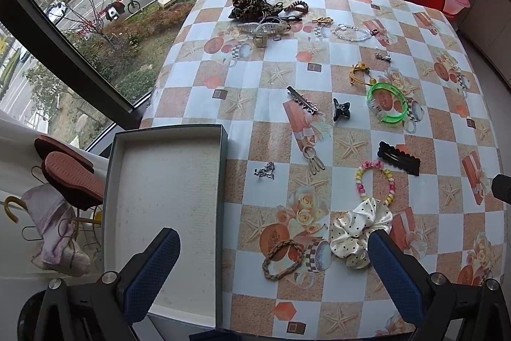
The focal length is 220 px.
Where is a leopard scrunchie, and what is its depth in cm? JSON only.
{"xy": [248, 4], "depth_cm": 40.7}
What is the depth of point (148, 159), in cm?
34.5
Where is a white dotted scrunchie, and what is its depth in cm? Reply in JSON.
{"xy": [359, 233], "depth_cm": 26.6}
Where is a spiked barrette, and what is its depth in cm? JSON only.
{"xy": [303, 100], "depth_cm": 35.4}
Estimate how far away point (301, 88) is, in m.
0.371
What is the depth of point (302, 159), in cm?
33.5
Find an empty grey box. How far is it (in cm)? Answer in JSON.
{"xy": [163, 208], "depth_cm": 31.9}
